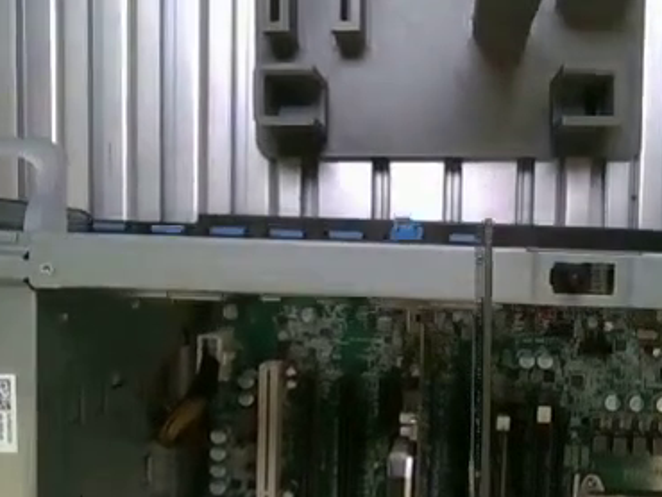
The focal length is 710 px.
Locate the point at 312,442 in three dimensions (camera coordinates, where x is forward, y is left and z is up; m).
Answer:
(0.369, 0.010, -0.103)

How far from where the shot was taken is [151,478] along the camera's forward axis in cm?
32.6

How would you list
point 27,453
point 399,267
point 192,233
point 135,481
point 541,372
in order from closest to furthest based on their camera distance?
point 399,267, point 27,453, point 135,481, point 541,372, point 192,233

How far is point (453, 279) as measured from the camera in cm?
21.4

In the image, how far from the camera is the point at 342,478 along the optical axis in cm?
36.4

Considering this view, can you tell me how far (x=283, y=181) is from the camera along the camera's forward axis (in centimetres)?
39.7

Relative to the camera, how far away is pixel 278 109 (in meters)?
0.376

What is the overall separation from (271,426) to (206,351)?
5.1cm

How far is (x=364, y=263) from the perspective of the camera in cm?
21.8

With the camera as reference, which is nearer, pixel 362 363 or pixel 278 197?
pixel 362 363

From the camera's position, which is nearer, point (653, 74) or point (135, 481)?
point (135, 481)

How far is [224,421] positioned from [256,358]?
0.124 feet

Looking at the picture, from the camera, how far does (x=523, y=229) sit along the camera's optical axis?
1.188ft

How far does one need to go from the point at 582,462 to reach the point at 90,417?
239 mm

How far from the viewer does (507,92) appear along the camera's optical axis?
373mm

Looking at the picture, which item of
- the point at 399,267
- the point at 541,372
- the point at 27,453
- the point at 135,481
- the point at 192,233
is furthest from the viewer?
the point at 192,233

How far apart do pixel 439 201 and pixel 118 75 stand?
0.616 ft

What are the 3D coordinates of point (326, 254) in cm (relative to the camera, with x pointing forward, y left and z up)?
(22.0, 0.1, -0.2)

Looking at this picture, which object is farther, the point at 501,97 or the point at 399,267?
the point at 501,97

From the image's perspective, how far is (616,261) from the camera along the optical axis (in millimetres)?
207

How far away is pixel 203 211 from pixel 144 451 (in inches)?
5.47

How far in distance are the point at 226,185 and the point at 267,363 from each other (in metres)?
0.103

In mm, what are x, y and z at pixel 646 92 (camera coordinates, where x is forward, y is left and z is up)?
(368, -170, 85)
